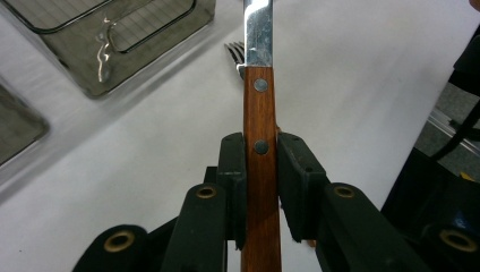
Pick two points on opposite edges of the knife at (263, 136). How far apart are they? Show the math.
Physical size ≈ 1.2 cm
Edges: (243, 136), (275, 136)
Size in the image = 275 - 243 = 32 px
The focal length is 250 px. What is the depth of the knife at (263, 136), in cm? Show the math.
Depth = focal length * physical size / size in the image = 250 * 1.2 / 32 = 9.4 cm
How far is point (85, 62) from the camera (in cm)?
16.8
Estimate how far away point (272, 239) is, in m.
0.083
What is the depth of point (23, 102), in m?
0.194
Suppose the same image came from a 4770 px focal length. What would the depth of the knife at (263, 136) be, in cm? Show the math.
Depth = focal length * physical size / size in the image = 4770 * 1.2 / 32 = 178.9 cm
